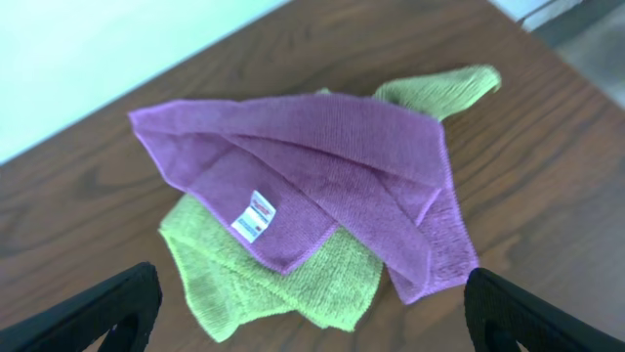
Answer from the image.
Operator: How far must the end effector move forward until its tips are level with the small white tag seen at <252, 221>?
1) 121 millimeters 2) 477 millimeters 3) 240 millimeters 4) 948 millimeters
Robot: 1
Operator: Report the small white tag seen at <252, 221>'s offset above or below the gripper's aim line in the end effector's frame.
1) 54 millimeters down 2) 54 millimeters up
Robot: 1
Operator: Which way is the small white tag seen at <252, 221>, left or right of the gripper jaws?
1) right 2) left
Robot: 2
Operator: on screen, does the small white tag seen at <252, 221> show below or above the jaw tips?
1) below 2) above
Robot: 2
